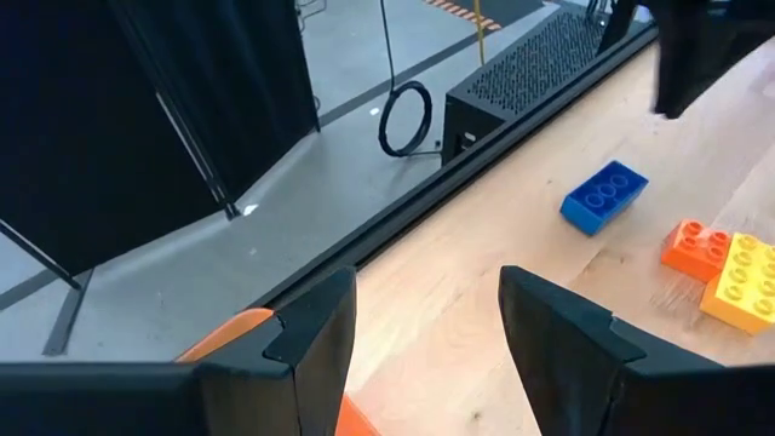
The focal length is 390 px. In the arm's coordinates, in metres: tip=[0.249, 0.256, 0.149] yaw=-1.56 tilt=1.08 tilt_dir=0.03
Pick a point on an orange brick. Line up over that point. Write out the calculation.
Orange brick: at (695, 252)
Where the gripper would land: (416, 433)
Offset right in the picture: about 0.196 m
Offset up in the picture: about 0.106 m
Picture right, in the arm's axes = (cos(yaw), sin(yaw)) = (cos(-1.56), sin(-1.56)) = (0.011, -1.000)
Picture up, in the arm's axes = (-sin(yaw), cos(yaw)) = (1.000, 0.011)
Move = offset right * picture right + offset up * picture up = 0.196 * (0.011, -1.000) + 0.106 * (1.000, 0.011) = (0.108, -0.195) m
New position = tip + move = (0.249, 0.256) + (0.108, -0.195) = (0.357, 0.061) m
Distance to move = sqrt(0.108^2 + (-0.195)^2) = 0.223 m
Lined up before the move (within 0.02 m)? 0.223 >= 0.02, so no
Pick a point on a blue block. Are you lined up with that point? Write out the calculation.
Blue block: at (596, 201)
Where the gripper would land: (416, 433)
Offset right in the picture: about 0.142 m
Offset up in the picture: about 0.152 m
Picture right, in the arm's axes = (cos(yaw), sin(yaw)) = (cos(-1.56), sin(-1.56)) = (0.011, -1.000)
Picture up, in the arm's axes = (-sin(yaw), cos(yaw)) = (1.000, 0.011)
Move = offset right * picture right + offset up * picture up = 0.142 * (0.011, -1.000) + 0.152 * (1.000, 0.011) = (0.154, -0.140) m
New position = tip + move = (0.249, 0.256) + (0.154, -0.140) = (0.403, 0.116) m
Distance to move = sqrt(0.154^2 + (-0.140)^2) = 0.208 m
Lined up (within 0.02 m)? 0.208 >= 0.02, so no
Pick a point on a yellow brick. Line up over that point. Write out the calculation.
Yellow brick: at (739, 297)
Where the gripper would land: (416, 433)
Offset right in the picture: about 0.204 m
Offset up in the picture: about 0.070 m
Picture right, in the arm's axes = (cos(yaw), sin(yaw)) = (cos(-1.56), sin(-1.56)) = (0.011, -1.000)
Picture up, in the arm's axes = (-sin(yaw), cos(yaw)) = (1.000, 0.011)
Move = offset right * picture right + offset up * picture up = 0.204 * (0.011, -1.000) + 0.070 * (1.000, 0.011) = (0.072, -0.203) m
New position = tip + move = (0.249, 0.256) + (0.072, -0.203) = (0.321, 0.053) m
Distance to move = sqrt(0.072^2 + (-0.203)^2) = 0.215 m
Lined up before the move (within 0.02 m)? 0.215 >= 0.02, so no
